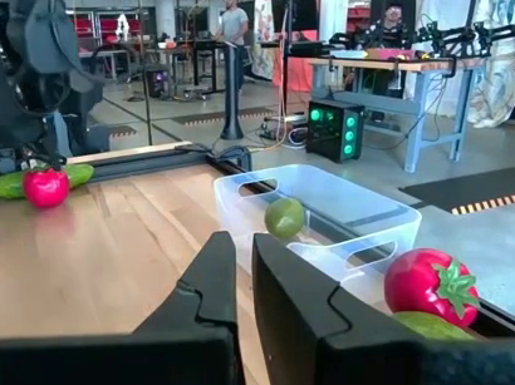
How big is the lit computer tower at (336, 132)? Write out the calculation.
Physical size ≈ 44.5 cm
Endpoints: (308, 131), (361, 134)
Size in pixels = √((361 − 308)² + (134 − 131)²) = 53 px
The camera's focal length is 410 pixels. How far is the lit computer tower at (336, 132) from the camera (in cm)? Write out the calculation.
Distance = focal length × physical size ÷ size in pixels = 410 × 44.5 ÷ 53 = 344.2 cm
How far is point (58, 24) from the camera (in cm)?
44.0
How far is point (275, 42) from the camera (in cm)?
393.9
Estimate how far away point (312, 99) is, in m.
3.54
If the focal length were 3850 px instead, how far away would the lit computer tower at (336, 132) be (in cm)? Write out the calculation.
Distance = focal length × physical size ÷ size in pixels = 3850 × 44.5 ÷ 53 = 3232.5 cm
